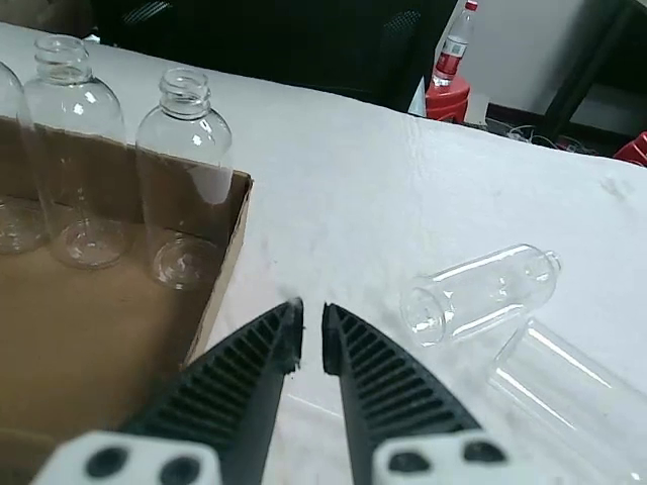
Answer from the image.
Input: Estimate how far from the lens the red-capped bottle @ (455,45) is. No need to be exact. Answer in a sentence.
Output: It's about 1.38 m away.
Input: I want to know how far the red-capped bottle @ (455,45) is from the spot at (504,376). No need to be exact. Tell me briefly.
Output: About 1.34 m.
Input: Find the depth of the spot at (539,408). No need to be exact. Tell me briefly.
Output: Close to 0.24 m.
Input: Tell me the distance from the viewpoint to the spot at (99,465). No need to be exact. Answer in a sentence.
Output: It's roughly 0.07 m from the lens.
